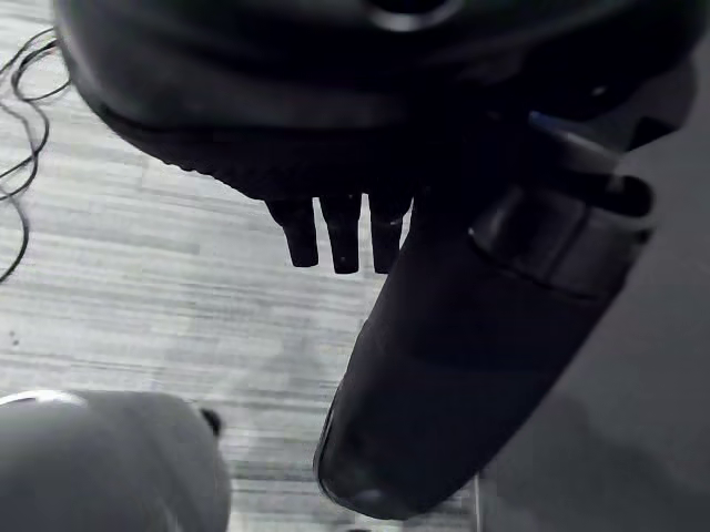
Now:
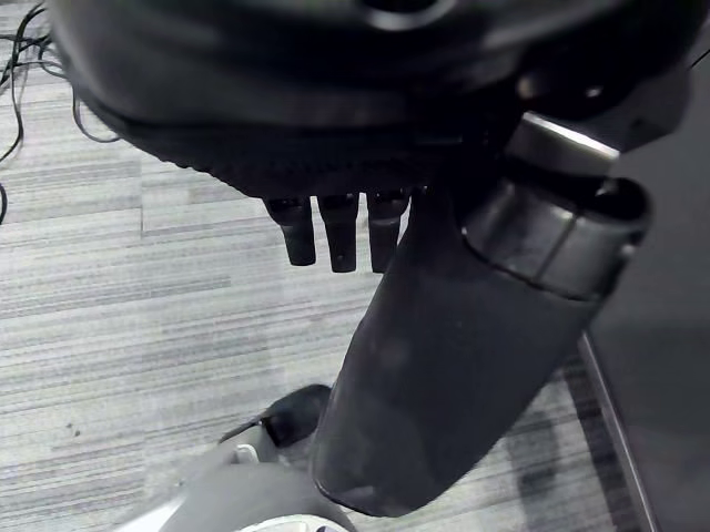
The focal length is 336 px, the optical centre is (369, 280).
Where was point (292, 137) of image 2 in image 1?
on the gripper
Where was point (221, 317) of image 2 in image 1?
[180, 279]
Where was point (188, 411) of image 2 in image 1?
[118, 354]
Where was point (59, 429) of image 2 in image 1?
[2, 334]
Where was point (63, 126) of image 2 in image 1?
hidden
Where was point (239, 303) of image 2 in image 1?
[201, 271]
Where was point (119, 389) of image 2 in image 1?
[66, 316]
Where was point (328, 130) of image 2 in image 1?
on the gripper
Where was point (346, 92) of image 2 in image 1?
on the gripper
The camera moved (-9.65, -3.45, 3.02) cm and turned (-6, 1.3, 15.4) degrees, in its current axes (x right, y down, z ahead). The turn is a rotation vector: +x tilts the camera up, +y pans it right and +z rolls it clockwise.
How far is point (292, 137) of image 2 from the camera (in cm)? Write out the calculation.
Same point in image 1: it moves with the camera, so can't triangulate
Depth by eye ≈ 5.7 cm
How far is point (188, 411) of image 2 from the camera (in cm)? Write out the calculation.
Same point in image 1: (118, 354)
Lens distortion: small
With the camera's turn undone = (118, 354) rotated by (6, -1.3, -15.4) degrees = (137, 383)
Shift in x = 137 - 188 = -51 px
Pixels from centre = 137 - 369 = -232 px
Depth = (focal length * move right - pixels from centre * move ahead) / shift = (336 * (-9.65) - (-232) * 3.02) / (-51) = (-3242.4 - (-700.64)) / (-51) = -2541.76 / (-51) = 49.8 cm
